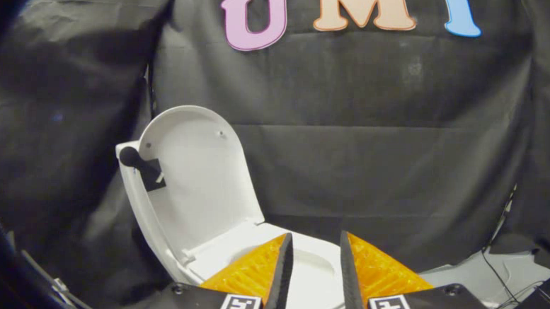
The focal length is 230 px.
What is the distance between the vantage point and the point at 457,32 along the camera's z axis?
487 millimetres

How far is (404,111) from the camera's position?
2.181ft

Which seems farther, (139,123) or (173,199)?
(139,123)

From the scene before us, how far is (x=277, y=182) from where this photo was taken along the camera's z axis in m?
0.884

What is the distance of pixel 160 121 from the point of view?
0.478m

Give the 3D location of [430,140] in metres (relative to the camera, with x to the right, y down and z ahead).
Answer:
(0.526, -0.054, 0.662)

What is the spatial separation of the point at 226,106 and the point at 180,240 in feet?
1.909

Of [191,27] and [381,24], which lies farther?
[191,27]

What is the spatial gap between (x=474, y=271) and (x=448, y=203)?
0.410 metres

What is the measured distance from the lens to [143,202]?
0.457m

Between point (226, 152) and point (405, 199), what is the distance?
2.114 ft

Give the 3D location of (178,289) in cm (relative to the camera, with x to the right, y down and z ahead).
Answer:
(-4.6, 6.5, 7.6)

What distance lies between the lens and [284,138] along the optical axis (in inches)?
32.89

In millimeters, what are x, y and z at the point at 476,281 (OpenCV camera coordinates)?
(739, 604, 506)

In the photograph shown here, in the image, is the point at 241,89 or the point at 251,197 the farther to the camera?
the point at 241,89

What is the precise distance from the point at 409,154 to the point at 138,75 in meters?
1.122

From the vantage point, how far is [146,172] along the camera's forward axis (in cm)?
44.1

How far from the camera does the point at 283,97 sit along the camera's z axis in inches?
31.27

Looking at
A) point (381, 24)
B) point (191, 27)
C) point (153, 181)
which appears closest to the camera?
point (153, 181)

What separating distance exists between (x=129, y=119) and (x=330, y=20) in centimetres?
85.8

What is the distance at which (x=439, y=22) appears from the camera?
501 mm

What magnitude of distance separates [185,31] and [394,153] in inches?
40.60

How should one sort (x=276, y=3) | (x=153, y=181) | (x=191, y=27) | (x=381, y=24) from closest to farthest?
(x=153, y=181) < (x=381, y=24) < (x=276, y=3) < (x=191, y=27)
